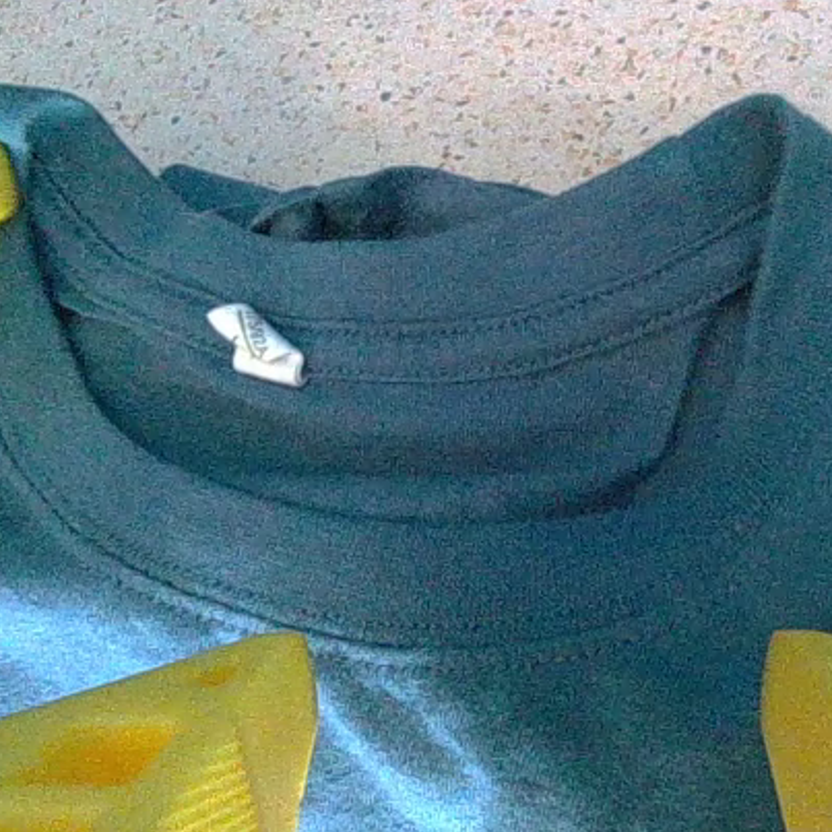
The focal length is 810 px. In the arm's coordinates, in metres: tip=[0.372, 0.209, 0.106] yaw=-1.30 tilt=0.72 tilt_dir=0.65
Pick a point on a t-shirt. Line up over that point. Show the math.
T-shirt: pixel (579, 449)
Spot straight below the gripper: (611, 636)
Gap right in the picture ~ -0.006 m
Gap up in the picture ~ 0.031 m
Picture right, in the arm's axes = (cos(yaw), sin(yaw)) = (cos(-1.30), sin(-1.30)) = (0.267, -0.964)
Picture up, in the arm's axes = (-sin(yaw), cos(yaw)) = (0.964, 0.267)
Move = gap right * picture right + gap up * picture up = -0.006 * (0.267, -0.964) + 0.031 * (0.964, 0.267) = (0.028, 0.014) m
New position = tip + move = (0.372, 0.209) + (0.028, 0.014) = (0.400, 0.223) m
Distance to move = sqrt(0.028**2 + 0.014**2) = 0.031 m
Lined up before moving (within 0.02 m)? 0.031 >= 0.02, so no
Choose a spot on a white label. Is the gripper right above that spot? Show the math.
White label: pixel (263, 356)
Spot straight below the gripper: (611, 636)
Gap right in the picture ~ -0.061 m
Gap up in the picture ~ 0.049 m
Picture right, in the arm's axes = (cos(yaw), sin(yaw)) = (cos(-1.30), sin(-1.30)) = (0.267, -0.964)
Picture up, in the arm's axes = (-sin(yaw), cos(yaw)) = (0.964, 0.267)
Move = gap right * picture right + gap up * picture up = -0.061 * (0.267, -0.964) + 0.049 * (0.964, 0.267) = (0.031, 0.072) m
New position = tip + move = (0.372, 0.209) + (0.031, 0.072) = (0.403, 0.281) m
Distance to move = sqrt(0.031**2 + 0.072**2) = 0.078 m
Lined up (within 0.02 m)? 0.078 >= 0.02, so no
